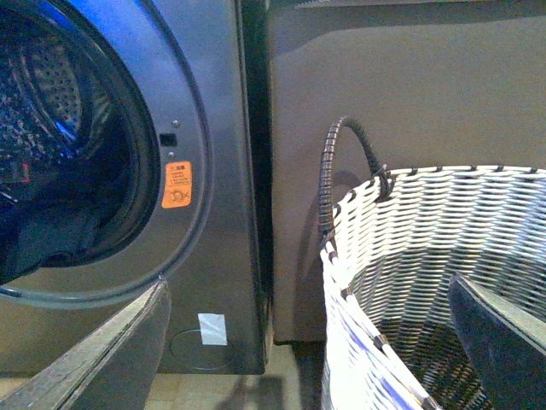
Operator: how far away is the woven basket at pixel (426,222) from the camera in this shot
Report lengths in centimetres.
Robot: 43.1 centimetres
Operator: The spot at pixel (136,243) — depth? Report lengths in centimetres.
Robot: 47.1 centimetres
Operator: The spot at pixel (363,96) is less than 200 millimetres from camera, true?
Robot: no
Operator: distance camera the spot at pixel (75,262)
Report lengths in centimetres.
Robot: 49.8 centimetres
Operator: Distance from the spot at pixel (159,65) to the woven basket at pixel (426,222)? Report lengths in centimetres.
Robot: 36.3 centimetres
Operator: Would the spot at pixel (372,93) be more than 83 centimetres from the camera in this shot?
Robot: no
